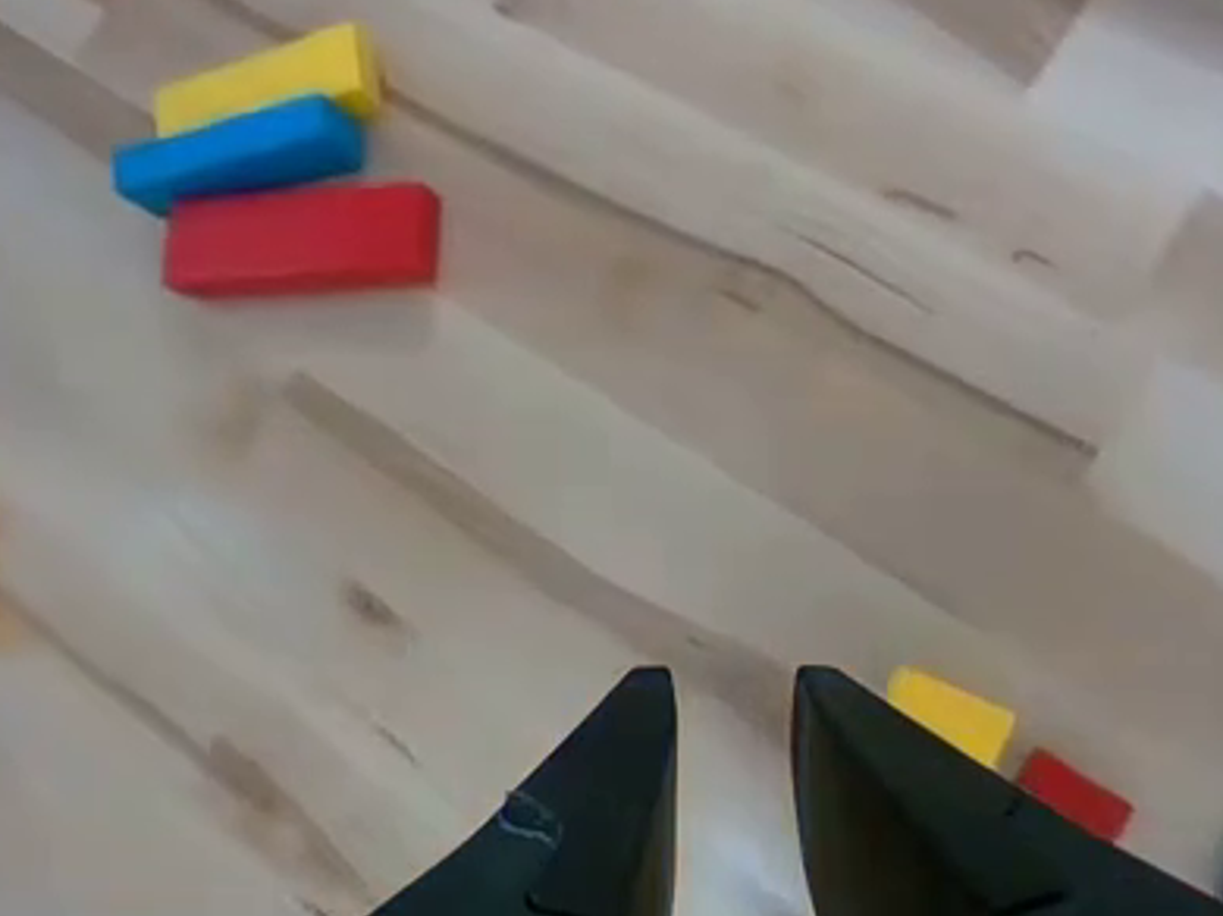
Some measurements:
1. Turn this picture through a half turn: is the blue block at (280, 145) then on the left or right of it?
right
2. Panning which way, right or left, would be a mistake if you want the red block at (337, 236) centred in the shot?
right
